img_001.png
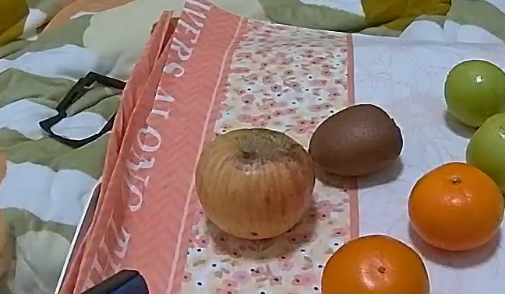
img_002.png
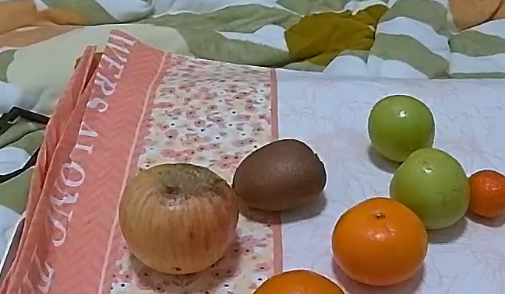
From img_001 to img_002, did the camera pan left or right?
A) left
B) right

B

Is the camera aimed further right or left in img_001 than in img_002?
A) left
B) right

A

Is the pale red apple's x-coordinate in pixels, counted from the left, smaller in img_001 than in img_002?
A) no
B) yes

A

